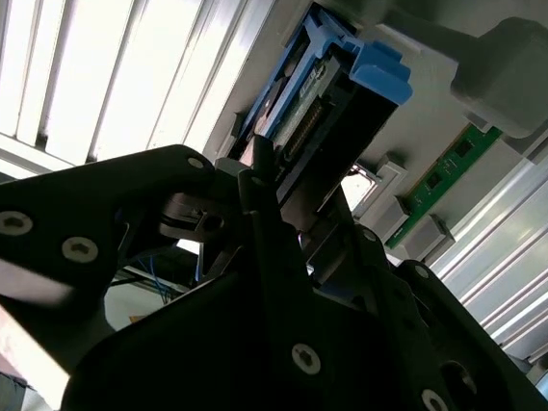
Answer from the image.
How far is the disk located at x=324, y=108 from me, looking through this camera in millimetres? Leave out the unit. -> 124
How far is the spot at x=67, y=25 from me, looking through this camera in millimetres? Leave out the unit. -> 242
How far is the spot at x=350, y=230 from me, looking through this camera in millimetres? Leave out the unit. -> 127
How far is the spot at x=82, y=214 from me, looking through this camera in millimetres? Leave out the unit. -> 75
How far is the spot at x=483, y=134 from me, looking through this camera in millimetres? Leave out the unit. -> 251
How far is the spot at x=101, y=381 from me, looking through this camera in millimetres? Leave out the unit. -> 54
